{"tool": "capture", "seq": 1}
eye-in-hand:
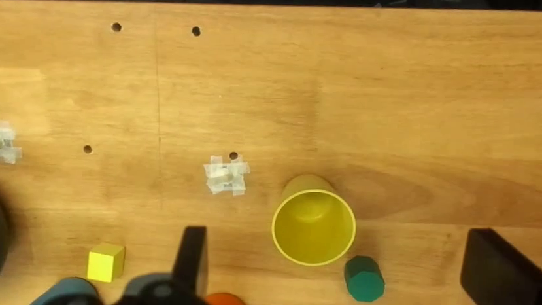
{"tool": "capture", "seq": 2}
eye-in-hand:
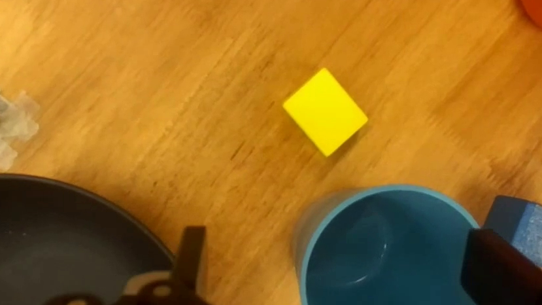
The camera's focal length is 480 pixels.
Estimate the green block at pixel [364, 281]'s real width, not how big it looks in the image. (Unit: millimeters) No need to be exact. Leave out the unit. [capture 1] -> 39
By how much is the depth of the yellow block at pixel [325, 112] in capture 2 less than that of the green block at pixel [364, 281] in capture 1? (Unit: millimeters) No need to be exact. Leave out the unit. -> 275
